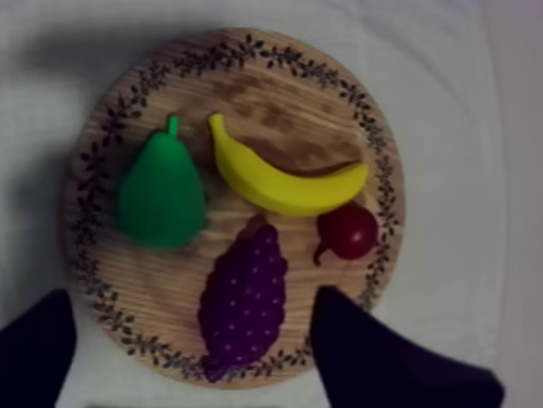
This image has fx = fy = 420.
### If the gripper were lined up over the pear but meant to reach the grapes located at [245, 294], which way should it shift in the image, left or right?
right

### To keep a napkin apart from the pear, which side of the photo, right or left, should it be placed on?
right

